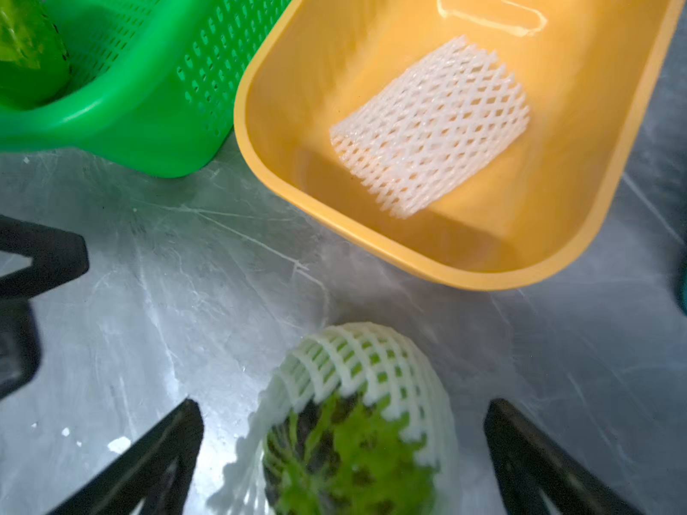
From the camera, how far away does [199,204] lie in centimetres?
19.5

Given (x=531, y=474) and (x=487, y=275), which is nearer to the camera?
(x=531, y=474)

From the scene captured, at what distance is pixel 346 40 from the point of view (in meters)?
0.18

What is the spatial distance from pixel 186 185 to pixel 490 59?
0.20 metres

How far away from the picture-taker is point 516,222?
17.1cm

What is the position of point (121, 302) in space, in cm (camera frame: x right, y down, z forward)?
(-14.4, 2.7, 18.3)

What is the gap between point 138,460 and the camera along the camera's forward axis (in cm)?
7.3

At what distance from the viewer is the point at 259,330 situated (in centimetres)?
17.3

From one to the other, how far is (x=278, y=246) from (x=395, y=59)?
0.493ft

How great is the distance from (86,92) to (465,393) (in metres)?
0.21

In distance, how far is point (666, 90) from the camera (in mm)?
190

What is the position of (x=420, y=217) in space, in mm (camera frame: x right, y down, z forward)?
(47, -23, 179)

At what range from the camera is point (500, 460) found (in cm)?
8.8

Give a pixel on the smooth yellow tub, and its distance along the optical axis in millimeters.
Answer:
[467, 276], 107 millimeters

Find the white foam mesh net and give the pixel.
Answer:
(432, 129)

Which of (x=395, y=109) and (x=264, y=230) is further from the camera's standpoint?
(x=264, y=230)

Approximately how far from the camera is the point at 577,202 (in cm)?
12.2

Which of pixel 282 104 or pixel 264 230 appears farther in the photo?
pixel 264 230
